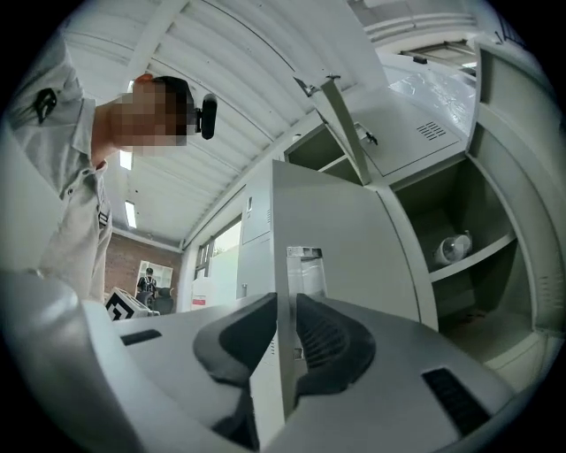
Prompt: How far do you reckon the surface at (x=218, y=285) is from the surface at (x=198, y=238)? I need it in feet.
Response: 5.8

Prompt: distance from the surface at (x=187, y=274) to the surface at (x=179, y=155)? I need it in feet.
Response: 10.2

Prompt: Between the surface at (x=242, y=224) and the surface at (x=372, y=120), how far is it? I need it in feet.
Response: 2.3

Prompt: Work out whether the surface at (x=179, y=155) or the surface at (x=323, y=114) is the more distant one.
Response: surface at (x=179, y=155)

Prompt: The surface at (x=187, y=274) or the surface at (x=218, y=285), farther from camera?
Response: surface at (x=187, y=274)

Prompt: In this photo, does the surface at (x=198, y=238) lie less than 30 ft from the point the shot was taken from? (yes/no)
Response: yes

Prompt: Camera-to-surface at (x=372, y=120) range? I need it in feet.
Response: 1.1

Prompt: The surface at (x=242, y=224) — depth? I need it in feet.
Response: 2.2

